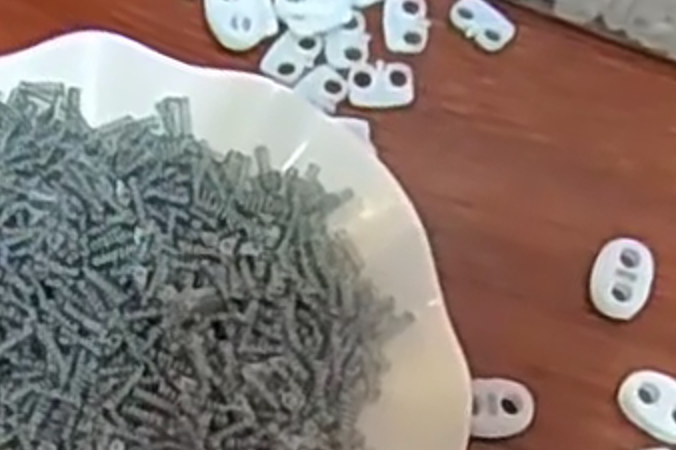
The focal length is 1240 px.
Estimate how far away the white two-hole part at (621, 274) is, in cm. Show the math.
Edge pixels: (622, 236), (622, 321)
Real size ≈ 2.3 cm
Size in pixels = 321 − 236 = 85 px
Depth = focal length × real size ÷ size in pixels = 1240 × 2.3 ÷ 85 = 33.6 cm
